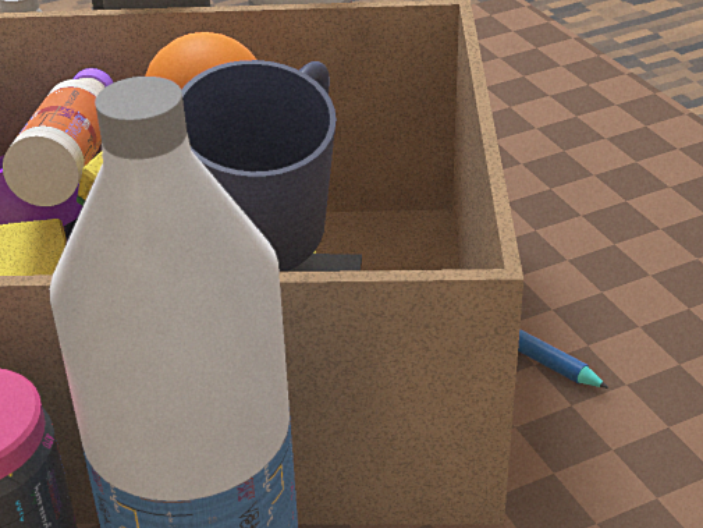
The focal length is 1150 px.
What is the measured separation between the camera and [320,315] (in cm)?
54.9

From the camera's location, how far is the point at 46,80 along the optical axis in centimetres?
80.0

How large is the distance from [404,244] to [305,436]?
0.870 feet

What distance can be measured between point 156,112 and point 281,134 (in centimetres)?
27.7

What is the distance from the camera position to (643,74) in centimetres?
264.4

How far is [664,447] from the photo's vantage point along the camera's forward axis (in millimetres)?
682

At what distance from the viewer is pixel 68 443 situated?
604mm

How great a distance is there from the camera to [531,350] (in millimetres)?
735

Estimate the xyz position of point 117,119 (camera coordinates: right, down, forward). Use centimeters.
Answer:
(-7.8, -4.9, 38.2)

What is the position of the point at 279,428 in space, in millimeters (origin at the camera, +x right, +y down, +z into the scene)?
(-29, 66, 469)

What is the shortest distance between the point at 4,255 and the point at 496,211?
11.46 inches

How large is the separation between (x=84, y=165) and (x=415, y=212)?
287 millimetres

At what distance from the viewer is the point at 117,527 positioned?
1.571ft

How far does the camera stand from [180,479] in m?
0.45

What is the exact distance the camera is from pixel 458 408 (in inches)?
23.08

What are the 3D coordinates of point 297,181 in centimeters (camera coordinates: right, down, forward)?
(-2.8, -4.2, 58.5)

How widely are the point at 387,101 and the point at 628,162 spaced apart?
0.732 feet
